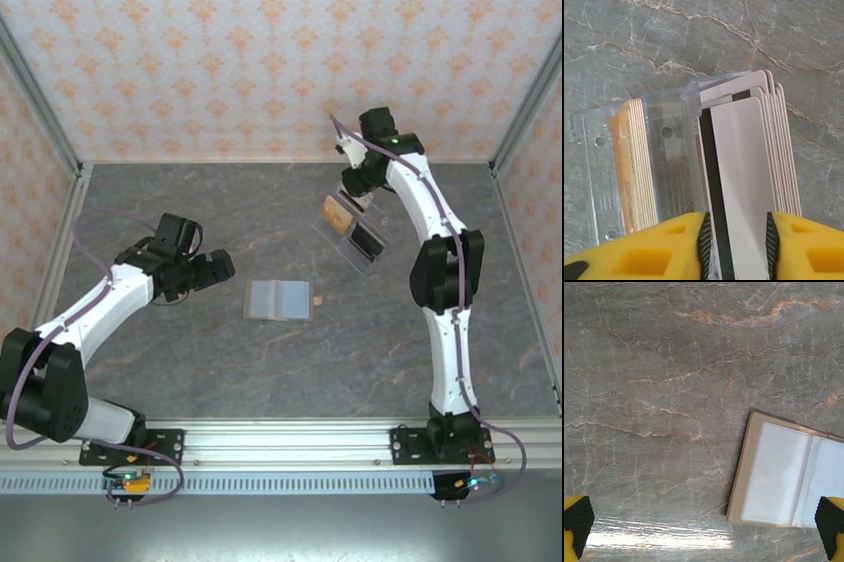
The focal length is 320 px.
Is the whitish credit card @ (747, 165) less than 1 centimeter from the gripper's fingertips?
No.
